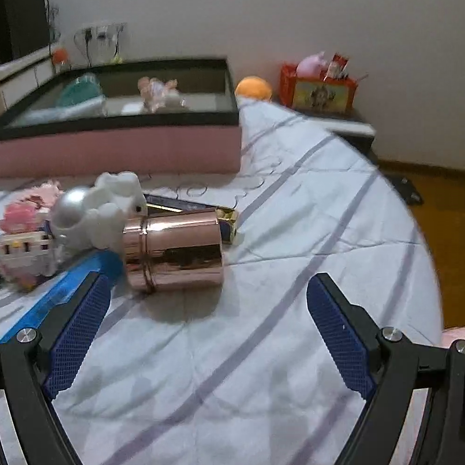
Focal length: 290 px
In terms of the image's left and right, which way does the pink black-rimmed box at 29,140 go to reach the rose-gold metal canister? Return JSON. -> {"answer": "right"}
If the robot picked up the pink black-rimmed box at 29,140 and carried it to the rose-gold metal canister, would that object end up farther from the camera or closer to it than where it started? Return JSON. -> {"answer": "closer"}
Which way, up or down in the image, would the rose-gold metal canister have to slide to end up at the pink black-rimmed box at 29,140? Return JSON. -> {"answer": "up"}
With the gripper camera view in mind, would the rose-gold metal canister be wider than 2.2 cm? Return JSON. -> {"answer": true}
